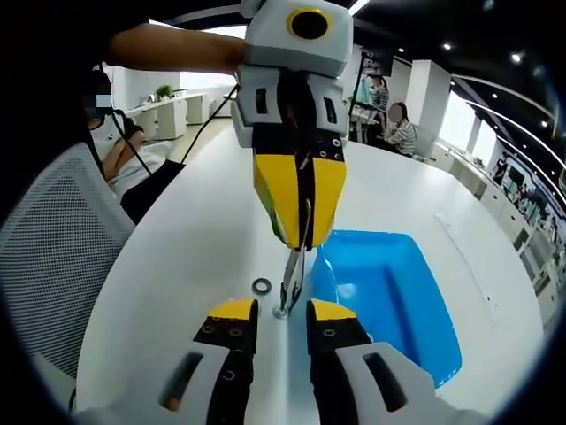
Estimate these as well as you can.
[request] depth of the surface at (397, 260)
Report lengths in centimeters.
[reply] 19.3 cm
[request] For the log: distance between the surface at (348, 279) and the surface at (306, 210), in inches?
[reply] 5.4 in
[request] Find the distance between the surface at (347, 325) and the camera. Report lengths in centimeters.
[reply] 7.4 cm
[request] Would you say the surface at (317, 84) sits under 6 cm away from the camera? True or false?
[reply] false
